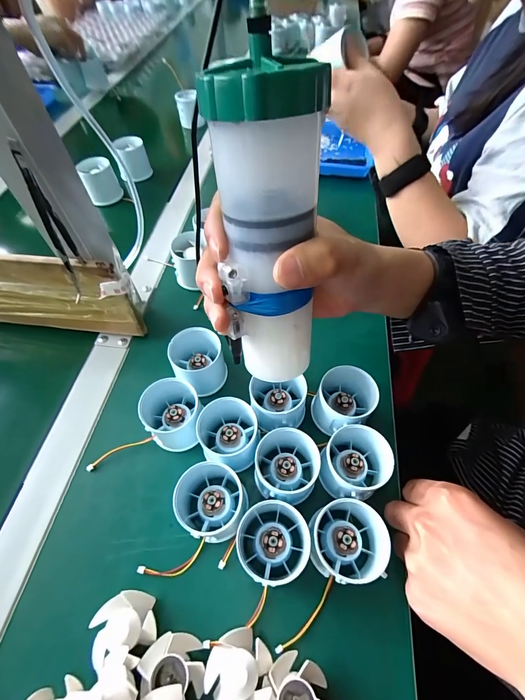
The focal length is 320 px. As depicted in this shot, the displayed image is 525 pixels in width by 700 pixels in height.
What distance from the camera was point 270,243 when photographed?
170mm

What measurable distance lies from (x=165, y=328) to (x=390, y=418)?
0.902ft

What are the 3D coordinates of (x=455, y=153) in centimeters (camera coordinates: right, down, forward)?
(28.0, -28.5, 46.5)

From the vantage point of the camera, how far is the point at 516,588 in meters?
0.176

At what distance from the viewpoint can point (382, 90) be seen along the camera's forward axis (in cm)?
38.1

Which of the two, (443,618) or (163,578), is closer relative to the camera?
(443,618)

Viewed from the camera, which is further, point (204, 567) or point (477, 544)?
point (204, 567)

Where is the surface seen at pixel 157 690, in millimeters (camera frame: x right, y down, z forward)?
(-67, 218, 205)

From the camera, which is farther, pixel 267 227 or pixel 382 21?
pixel 382 21

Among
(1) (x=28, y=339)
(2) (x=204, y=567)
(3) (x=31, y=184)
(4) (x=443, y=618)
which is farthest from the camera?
(1) (x=28, y=339)

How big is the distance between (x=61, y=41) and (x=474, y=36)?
126.5 centimetres

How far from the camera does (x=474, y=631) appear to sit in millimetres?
182

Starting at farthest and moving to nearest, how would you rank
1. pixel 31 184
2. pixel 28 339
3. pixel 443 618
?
1. pixel 28 339
2. pixel 31 184
3. pixel 443 618

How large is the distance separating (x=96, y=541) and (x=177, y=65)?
1.960 m

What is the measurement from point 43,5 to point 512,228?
1.877 metres

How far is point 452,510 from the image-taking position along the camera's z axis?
21.0 centimetres

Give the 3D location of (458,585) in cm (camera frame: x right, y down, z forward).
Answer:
(11.7, 14.0, 19.1)

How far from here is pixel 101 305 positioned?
0.339 meters

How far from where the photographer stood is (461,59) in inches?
44.64

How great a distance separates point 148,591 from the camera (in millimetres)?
247

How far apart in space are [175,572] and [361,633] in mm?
147

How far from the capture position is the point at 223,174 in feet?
0.513

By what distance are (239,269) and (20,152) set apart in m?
0.177
